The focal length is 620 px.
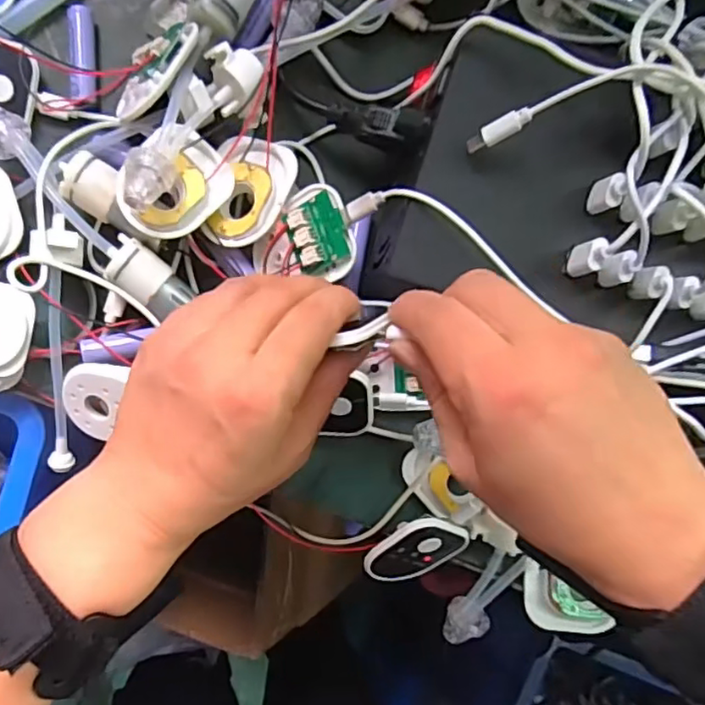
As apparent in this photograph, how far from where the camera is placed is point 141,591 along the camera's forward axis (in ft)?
0.719

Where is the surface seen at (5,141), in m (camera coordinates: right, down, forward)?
(-0.182, -0.110, 0.306)

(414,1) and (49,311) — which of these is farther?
(414,1)

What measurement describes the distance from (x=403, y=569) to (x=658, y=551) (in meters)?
0.189

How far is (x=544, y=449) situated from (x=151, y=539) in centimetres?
13.8

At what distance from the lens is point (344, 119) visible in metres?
0.335

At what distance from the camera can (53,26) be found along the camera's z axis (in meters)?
0.336

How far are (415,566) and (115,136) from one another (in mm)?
294

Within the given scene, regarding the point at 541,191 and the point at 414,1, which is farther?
the point at 414,1

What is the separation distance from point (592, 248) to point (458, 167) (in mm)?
67

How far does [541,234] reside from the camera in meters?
0.306

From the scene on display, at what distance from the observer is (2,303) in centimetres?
30.6

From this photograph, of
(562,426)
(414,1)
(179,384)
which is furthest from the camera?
(414,1)

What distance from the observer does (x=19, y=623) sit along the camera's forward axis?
186 millimetres

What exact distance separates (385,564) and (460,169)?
21.2 centimetres

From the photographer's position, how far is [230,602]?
0.569 m

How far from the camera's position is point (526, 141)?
0.301 meters

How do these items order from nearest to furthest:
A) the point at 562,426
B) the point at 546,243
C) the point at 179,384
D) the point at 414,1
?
the point at 562,426 < the point at 179,384 < the point at 546,243 < the point at 414,1

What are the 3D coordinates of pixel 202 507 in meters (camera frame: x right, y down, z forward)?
(-0.056, 0.058, 0.220)

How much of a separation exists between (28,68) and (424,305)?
0.259 meters

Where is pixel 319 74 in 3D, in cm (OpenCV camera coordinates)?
(-2.1, -15.7, 36.4)

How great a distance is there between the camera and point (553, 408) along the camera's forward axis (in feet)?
0.616

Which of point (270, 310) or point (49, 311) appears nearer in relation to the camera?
point (270, 310)
